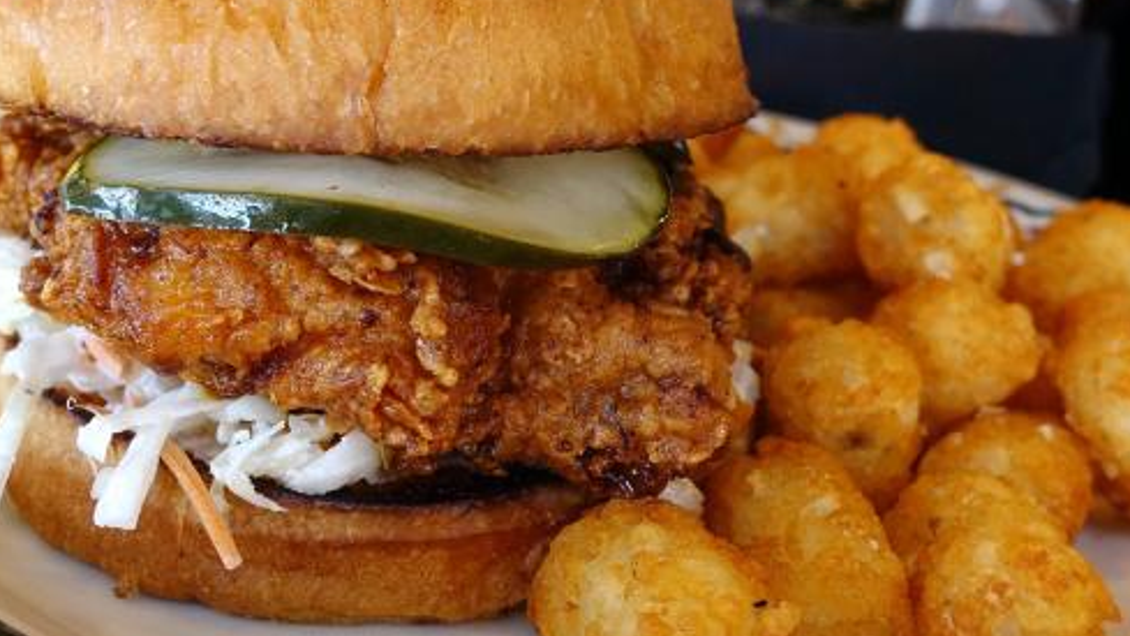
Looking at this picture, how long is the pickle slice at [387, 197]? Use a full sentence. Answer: The object referred to as the pickle slice at [387, 197] is roughly 8.4 centimeters long.
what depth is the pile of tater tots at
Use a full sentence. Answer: The camera sees the pile of tater tots at a depth of 34.7 centimeters.
